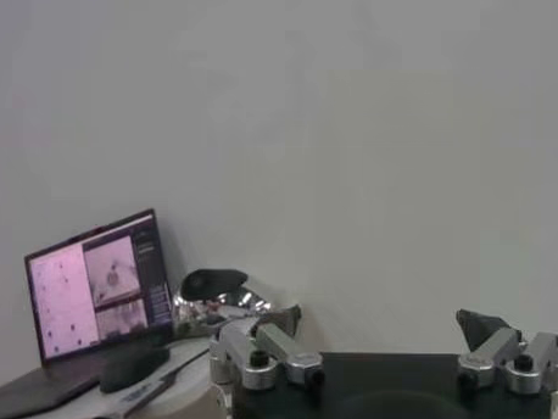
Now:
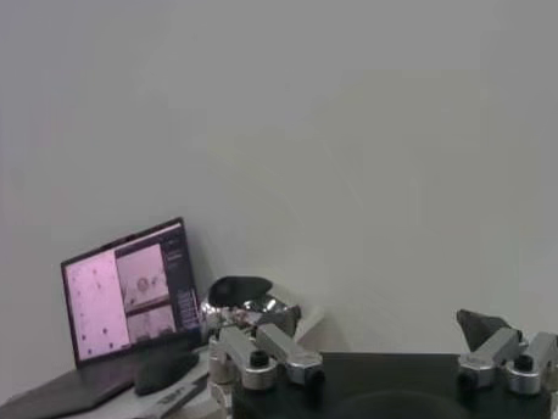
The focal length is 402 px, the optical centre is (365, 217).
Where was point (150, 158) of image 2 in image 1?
[119, 148]
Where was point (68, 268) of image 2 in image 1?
[33, 262]
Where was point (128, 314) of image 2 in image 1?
[97, 310]
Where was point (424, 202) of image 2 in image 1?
[402, 193]
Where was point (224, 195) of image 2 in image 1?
[198, 186]
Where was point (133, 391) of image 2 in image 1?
[98, 389]
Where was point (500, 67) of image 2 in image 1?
[478, 56]
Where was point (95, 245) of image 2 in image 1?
[62, 238]
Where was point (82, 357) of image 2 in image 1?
[48, 355]
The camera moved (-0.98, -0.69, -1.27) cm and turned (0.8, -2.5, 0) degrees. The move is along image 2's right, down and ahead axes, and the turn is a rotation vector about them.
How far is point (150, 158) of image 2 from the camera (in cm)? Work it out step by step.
Same point in image 1: (119, 148)
Lens distortion: small
Corrected for the turn = (119, 148) rotated by (-0.8, 2.5, 0) degrees = (143, 155)
Shift in x = 143 - 150 = -7 px, too small to triangulate
Depth by eye ≈ 88.7 cm
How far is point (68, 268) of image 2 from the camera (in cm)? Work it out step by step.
Same point in image 1: (33, 262)
Lens distortion: small
Corrected for the turn = (33, 262) rotated by (-0.8, 2.5, 0) degrees = (61, 266)
Shift in x = 61 - 68 = -7 px, too small to triangulate
Depth by eye ≈ 95.9 cm
